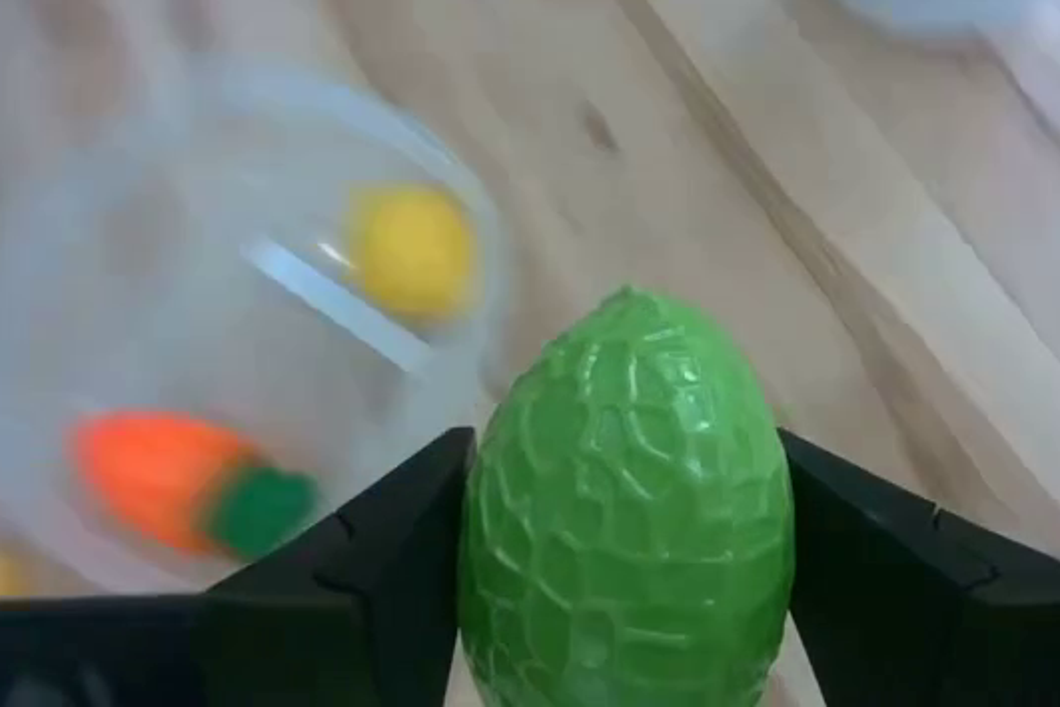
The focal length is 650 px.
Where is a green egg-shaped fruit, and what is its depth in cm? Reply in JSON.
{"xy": [629, 526], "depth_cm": 7.4}
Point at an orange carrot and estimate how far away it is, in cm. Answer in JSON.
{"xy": [154, 478], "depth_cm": 19.9}
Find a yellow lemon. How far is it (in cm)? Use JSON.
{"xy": [414, 252], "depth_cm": 21.0}
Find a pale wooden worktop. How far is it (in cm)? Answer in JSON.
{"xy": [893, 248], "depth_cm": 23.5}
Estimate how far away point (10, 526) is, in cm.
24.5
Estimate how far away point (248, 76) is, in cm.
29.6
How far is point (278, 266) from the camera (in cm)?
26.0
